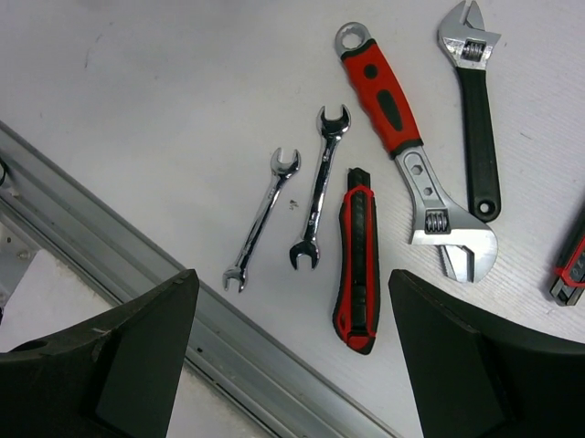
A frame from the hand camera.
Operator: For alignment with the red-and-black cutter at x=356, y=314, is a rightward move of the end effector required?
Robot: Yes.
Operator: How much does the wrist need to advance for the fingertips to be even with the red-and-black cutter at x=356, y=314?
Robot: The red-and-black cutter at x=356, y=314: 6.2 centimeters.
